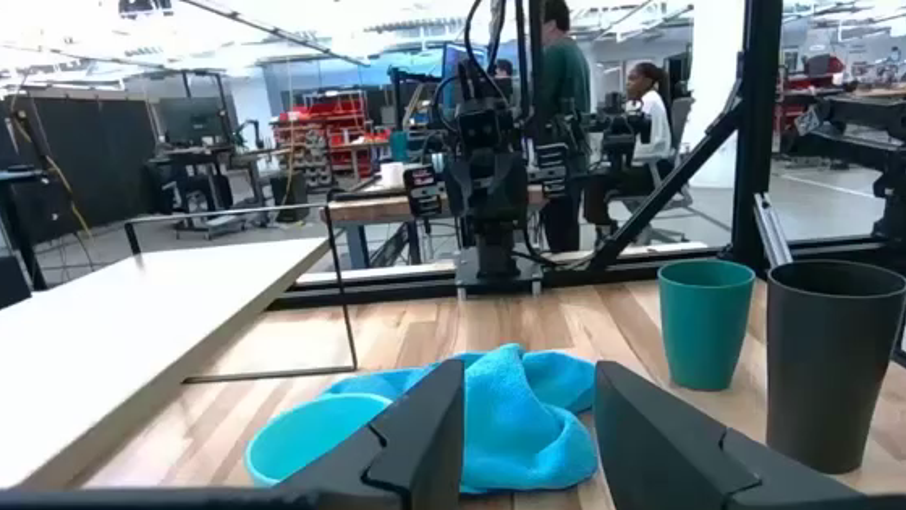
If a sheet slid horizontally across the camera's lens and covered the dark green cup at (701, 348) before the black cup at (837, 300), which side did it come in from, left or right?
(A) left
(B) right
A
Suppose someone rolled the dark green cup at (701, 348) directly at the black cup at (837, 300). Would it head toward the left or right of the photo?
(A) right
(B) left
A
